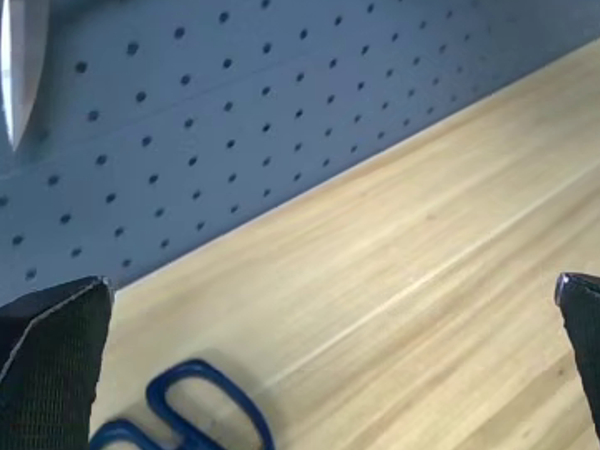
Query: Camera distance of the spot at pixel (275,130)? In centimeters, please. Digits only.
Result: 36.8
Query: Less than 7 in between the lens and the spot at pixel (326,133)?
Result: Nope
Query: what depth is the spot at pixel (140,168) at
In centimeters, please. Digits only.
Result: 32.2
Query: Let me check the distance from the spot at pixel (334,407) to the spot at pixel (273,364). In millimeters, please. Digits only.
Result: 38
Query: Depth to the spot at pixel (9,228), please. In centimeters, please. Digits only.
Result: 29.3
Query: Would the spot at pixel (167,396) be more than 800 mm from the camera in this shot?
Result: Nope
